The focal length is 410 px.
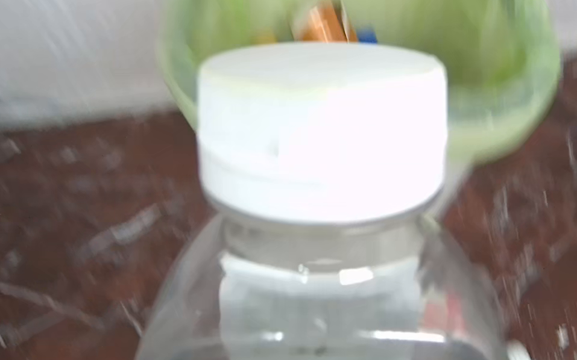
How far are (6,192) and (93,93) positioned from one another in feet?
0.574

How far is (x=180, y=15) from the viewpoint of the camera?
25.9 cm

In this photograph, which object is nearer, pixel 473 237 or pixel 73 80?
pixel 473 237

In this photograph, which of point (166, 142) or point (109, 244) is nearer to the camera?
point (109, 244)

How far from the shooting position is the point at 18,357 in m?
0.476

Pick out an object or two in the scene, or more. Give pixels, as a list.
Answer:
- white cap [322,129]
- held bottle [322,310]

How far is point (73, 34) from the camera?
567 millimetres

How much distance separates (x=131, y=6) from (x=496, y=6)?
1.498ft

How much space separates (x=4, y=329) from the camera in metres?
0.491

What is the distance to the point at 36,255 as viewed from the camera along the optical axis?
0.532 m

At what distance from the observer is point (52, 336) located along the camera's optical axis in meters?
0.483

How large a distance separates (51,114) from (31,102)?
3.9 centimetres

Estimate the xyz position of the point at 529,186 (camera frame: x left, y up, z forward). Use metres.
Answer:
(-0.328, -0.007, 0.525)

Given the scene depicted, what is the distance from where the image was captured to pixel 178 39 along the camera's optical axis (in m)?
0.249

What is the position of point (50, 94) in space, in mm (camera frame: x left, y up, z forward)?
(360, 127, 648)

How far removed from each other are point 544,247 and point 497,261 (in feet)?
0.216

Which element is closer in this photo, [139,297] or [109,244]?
[139,297]

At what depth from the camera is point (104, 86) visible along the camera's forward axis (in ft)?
2.120
